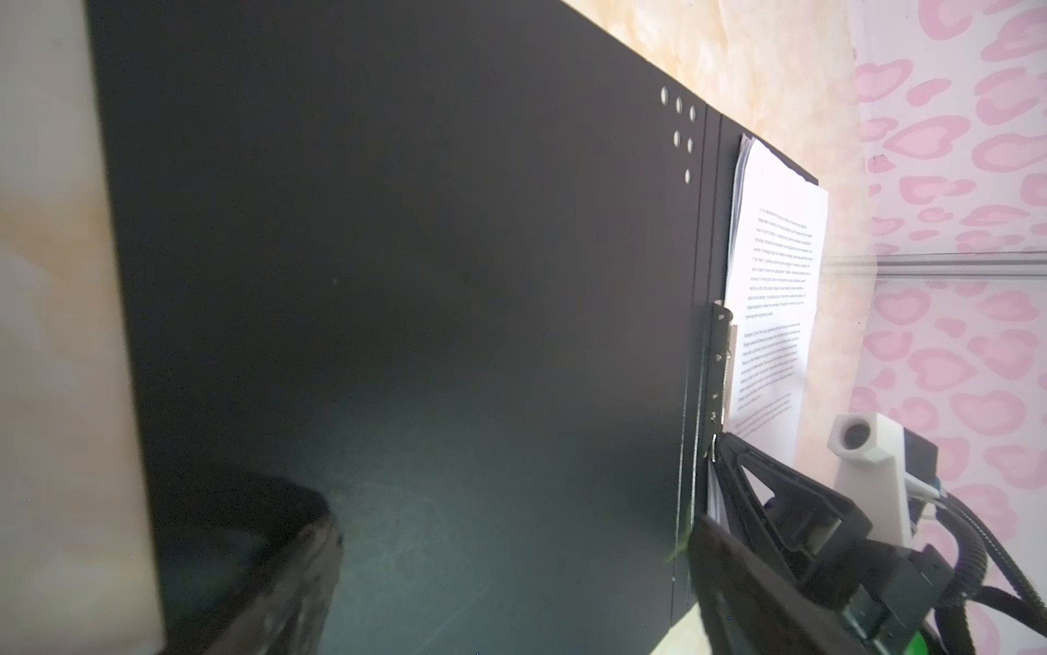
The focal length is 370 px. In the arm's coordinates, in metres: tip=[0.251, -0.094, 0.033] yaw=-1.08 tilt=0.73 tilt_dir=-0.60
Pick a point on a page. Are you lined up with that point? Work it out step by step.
Page: pixel (783, 208)
Going straight down, the gripper lands at: (448, 485)
Gap right in the picture: about 0.312 m
Gap up in the picture: about 0.111 m
Picture right, in the arm's axes = (cos(yaw), sin(yaw)) = (cos(-1.08), sin(-1.08)) = (0.471, -0.882)
Picture up, in the arm's axes = (-sin(yaw), cos(yaw)) = (0.882, 0.471)
Move = gap right * picture right + gap up * picture up = 0.312 * (0.471, -0.882) + 0.111 * (0.882, 0.471) = (0.245, -0.223) m
New position = tip + move = (0.251, -0.094) + (0.245, -0.223) = (0.496, -0.317) m
Distance to move = sqrt(0.245^2 + (-0.223)^2) = 0.331 m
Lined up (within 0.02 m)? 0.331 >= 0.02, so no
